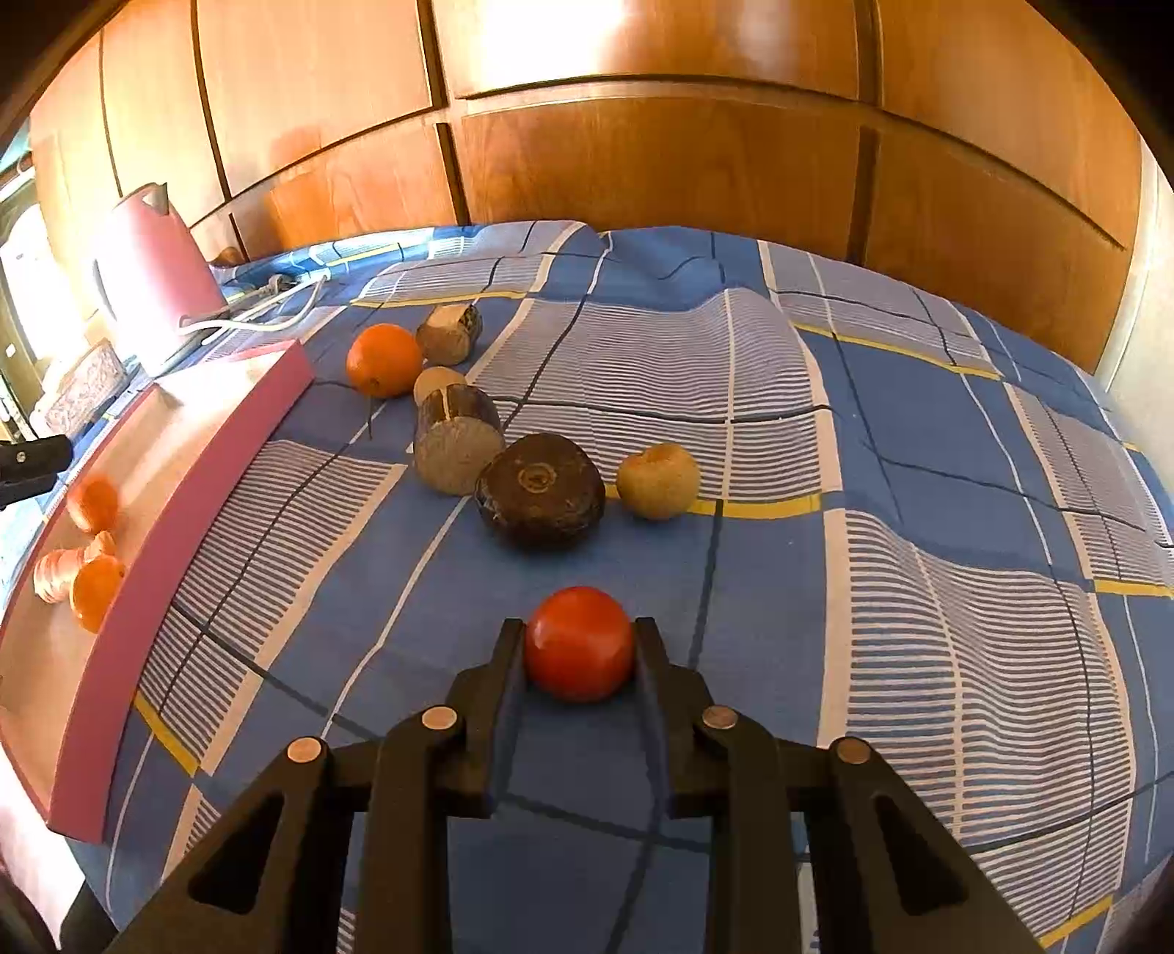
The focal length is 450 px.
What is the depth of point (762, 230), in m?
0.324
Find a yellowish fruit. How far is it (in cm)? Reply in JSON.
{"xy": [658, 481], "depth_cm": 14.0}
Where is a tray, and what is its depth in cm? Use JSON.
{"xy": [213, 470], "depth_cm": 16.5}
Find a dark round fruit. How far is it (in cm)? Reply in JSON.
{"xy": [541, 489], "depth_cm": 13.8}
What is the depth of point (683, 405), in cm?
19.0
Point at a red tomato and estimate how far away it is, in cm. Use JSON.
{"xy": [579, 643], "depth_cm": 10.4}
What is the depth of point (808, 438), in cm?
15.3
